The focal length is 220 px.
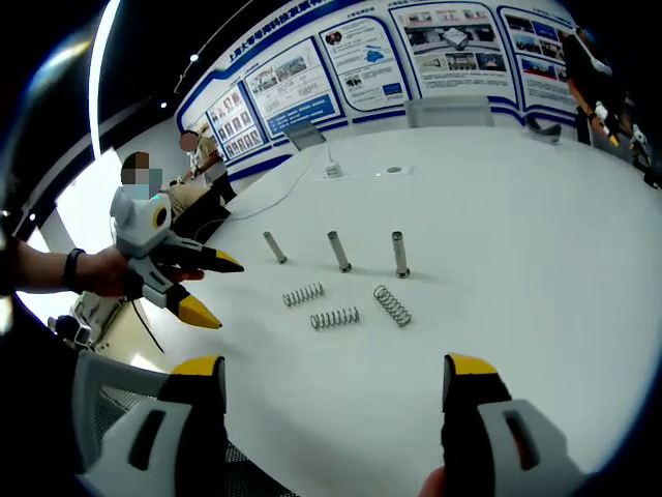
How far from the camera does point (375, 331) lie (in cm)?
20.4

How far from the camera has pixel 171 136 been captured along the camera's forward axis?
2.936 metres

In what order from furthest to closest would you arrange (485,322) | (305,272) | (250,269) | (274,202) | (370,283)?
(274,202) → (250,269) → (305,272) → (370,283) → (485,322)

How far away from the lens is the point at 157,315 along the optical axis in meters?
0.368

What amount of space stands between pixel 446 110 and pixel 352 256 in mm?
942

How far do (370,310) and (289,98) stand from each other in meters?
2.700

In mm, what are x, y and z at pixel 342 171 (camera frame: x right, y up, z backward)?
(23, 251, -610)

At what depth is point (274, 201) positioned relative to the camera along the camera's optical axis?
606 millimetres

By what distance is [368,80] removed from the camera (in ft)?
5.201

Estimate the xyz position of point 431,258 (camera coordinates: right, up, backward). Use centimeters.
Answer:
(11.9, -0.3, -25.1)

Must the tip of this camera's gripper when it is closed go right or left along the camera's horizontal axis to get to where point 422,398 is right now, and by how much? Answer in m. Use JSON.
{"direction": "right", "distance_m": 0.067}

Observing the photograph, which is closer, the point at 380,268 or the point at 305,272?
the point at 380,268

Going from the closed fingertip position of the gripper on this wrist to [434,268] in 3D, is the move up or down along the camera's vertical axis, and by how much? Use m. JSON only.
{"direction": "up", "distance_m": 0.047}

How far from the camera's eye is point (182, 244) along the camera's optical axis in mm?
241

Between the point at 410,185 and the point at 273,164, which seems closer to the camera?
the point at 410,185

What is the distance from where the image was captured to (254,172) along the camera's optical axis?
3152 millimetres

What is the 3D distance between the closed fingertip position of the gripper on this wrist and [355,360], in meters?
0.073

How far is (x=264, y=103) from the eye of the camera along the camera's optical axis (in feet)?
7.153

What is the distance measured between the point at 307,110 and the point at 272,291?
8.188 feet

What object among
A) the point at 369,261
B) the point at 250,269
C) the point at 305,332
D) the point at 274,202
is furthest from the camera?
the point at 274,202

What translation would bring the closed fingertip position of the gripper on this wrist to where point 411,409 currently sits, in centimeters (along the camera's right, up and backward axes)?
(5.7, -6.1, -0.9)

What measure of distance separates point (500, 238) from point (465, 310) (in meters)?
0.127

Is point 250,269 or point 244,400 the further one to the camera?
point 250,269

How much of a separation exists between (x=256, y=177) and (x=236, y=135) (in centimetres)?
79.9

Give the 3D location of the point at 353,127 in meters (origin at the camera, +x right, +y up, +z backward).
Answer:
(0.194, 1.384, -2.056)

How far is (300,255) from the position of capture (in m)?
0.349

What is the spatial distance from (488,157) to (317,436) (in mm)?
648
